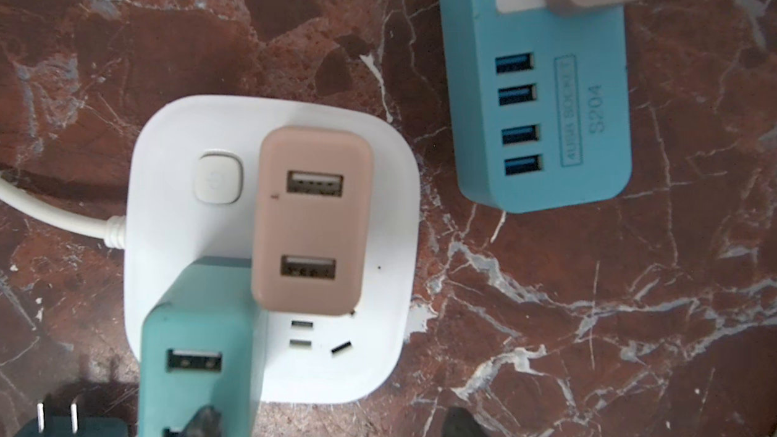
**To narrow the gap between the white square power hub at (390, 226) and the teal plug at (199, 328) by nudging only the teal plug at (199, 328), which side of the teal plug at (199, 328) do you touch, right or left, in the camera's view?**
left

**From which side of the photo should a sideways-moving cover start so that the blue strip at (538, 72) stays visible longer than the teal plug at (199, 328), right or left?**
left

**Would a coin placed midway between the white square power hub at (390, 226) and the blue strip at (538, 72) be on the left of the blue strip at (538, 72) in the photo?**
yes

**If you index the photo as a matrix with rows counted from the top, does the white square power hub at (390, 226) sit in an earlier row than the blue strip at (538, 72)?**
no

